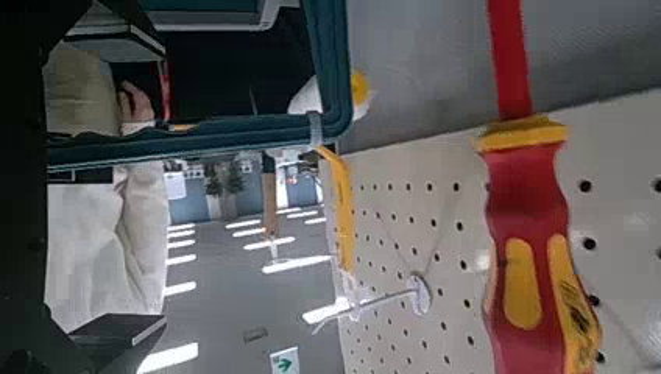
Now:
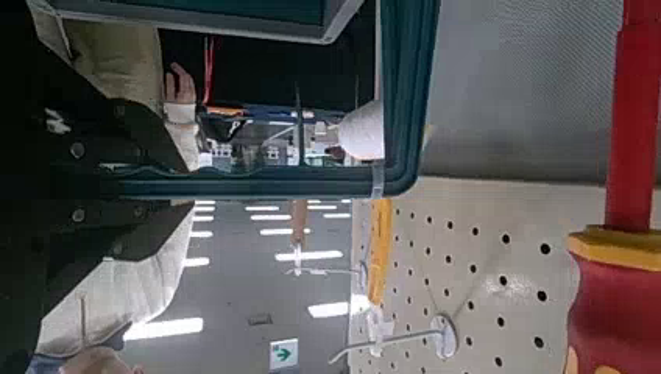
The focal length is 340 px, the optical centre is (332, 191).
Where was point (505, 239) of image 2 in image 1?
[456, 187]
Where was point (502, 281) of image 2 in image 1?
[459, 226]
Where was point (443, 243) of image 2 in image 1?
[405, 206]
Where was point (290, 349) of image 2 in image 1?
[291, 358]
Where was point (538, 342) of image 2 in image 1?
hidden
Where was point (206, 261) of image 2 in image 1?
[193, 285]
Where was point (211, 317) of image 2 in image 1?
[206, 340]
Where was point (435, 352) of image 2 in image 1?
[413, 311]
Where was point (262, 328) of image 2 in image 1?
[260, 341]
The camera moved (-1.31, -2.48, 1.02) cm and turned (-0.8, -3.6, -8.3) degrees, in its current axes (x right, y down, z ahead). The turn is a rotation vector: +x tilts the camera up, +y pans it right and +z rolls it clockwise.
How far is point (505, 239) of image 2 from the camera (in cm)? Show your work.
In image 1: (456, 187)
Lens distortion: small
Without the rotation = (456, 187) rotated by (0.8, 3.6, 8.3) degrees = (480, 202)
Shift in y = 202 - 239 = -37 px
Pixels from centre = 202 - 191 = 11 px
Depth = (focal length × move down - pixels from centre × move ahead) / shift = (340 × (-2.48) - 11 × 1.02) / (-37) = (-843.2 - 11.22) / (-37) = -854.42 / (-37) = 23.1 cm
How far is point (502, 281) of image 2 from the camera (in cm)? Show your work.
In image 1: (459, 226)
Lens distortion: small
Without the rotation = (459, 226) rotated by (0.8, 3.6, 8.3) degrees = (477, 242)
Shift in y = 242 - 281 = -39 px
Pixels from centre = 242 - 191 = 51 px
Depth = (focal length × move down - pixels from centre × move ahead) / shift = (340 × (-2.48) - 51 × 1.02) / (-39) = (-843.2 - 52.02) / (-39) = -895.22 / (-39) = 23.0 cm
